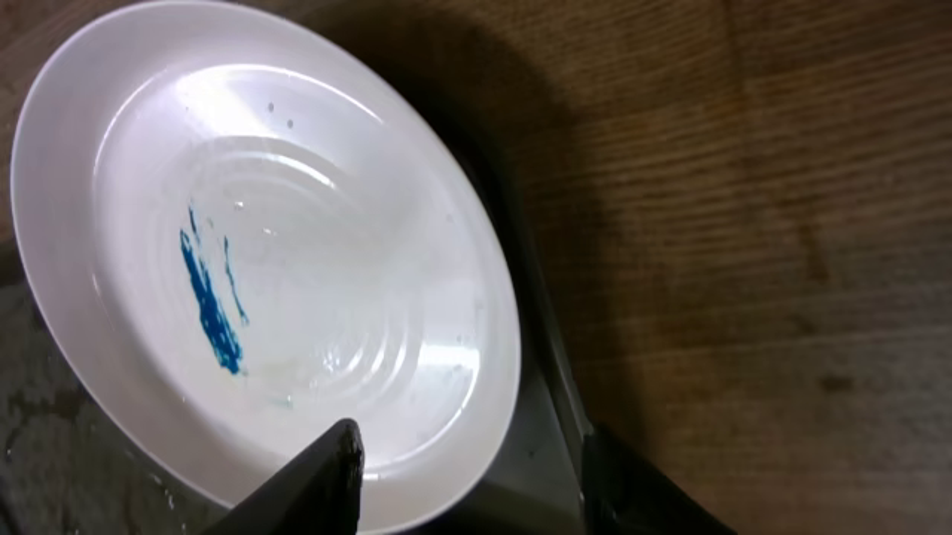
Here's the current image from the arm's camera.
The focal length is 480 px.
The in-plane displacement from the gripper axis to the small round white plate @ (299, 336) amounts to 3 in to the left and 1 in down.
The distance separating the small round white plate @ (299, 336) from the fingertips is 4 in.
